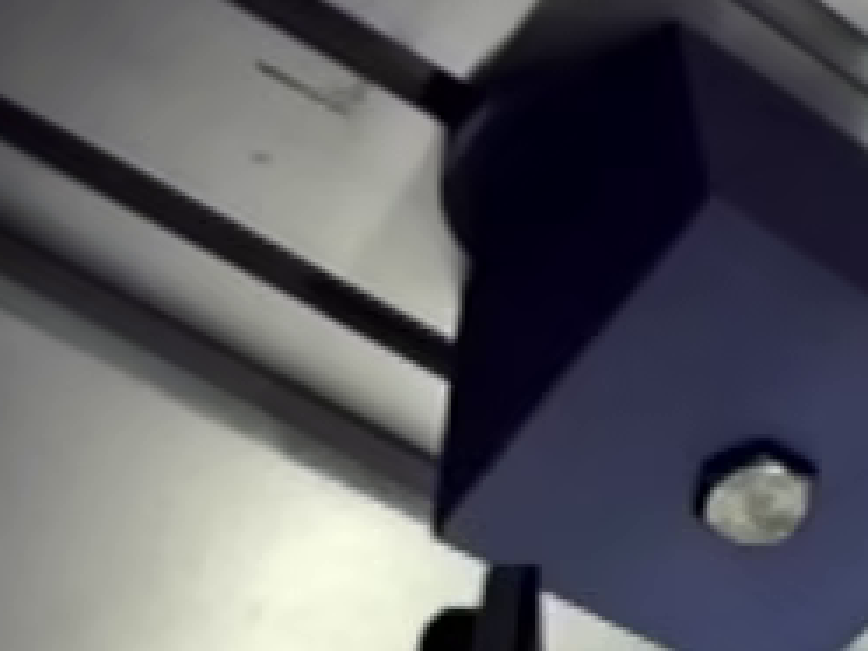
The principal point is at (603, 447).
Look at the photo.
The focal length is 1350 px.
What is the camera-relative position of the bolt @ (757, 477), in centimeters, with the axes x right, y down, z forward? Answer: (2.4, 0.5, 20.6)
